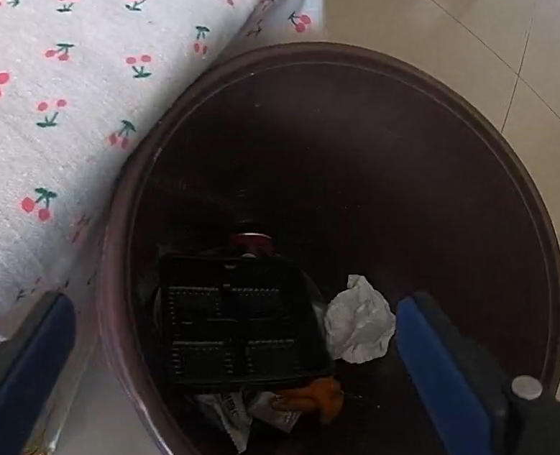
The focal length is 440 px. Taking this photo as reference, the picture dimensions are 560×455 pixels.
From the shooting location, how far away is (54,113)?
0.137 metres

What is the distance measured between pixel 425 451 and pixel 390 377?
11.9cm

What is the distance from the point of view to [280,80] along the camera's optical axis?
234 mm

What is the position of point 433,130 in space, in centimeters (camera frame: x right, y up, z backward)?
(10.2, 6.1, -27.3)

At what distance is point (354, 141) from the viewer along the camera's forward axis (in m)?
0.301

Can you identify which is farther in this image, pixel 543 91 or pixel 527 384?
pixel 543 91

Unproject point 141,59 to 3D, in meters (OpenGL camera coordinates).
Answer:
(-0.053, 0.065, -0.156)

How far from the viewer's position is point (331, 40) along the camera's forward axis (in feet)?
2.120

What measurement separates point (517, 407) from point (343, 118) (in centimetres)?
23.5

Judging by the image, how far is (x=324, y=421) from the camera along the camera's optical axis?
0.366 metres

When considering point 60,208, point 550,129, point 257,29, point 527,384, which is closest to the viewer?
point 527,384

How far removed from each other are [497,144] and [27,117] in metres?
0.260

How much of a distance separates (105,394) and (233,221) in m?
0.212

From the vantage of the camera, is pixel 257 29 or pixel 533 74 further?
pixel 533 74

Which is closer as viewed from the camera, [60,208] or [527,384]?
[527,384]

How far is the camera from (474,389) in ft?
0.252

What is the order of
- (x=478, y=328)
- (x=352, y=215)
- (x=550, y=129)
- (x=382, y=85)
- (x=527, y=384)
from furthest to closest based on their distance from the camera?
(x=550, y=129) → (x=352, y=215) → (x=478, y=328) → (x=382, y=85) → (x=527, y=384)

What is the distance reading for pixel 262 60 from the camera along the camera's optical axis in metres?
0.215

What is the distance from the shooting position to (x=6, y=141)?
0.127 meters

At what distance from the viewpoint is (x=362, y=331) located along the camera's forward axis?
39.3cm

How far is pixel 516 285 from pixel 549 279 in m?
0.030

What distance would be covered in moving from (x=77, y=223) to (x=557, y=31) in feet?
4.449

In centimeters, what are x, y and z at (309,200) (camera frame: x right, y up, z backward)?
(2.5, 2.3, -37.2)
